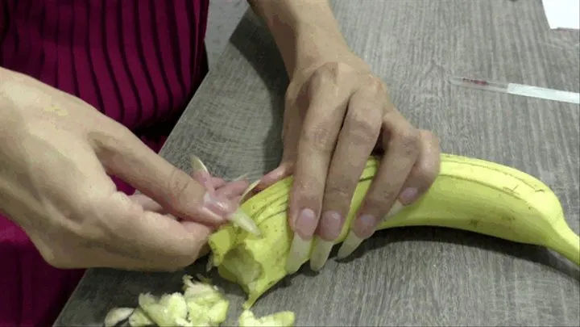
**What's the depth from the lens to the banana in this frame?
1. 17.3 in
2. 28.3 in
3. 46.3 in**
1. 17.3 in

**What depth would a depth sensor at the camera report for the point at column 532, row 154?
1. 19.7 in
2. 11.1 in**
1. 19.7 in

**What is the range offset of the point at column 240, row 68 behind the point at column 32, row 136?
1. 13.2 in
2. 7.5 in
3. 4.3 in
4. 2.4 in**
2. 7.5 in

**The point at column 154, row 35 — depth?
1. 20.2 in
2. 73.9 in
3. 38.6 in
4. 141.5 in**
1. 20.2 in

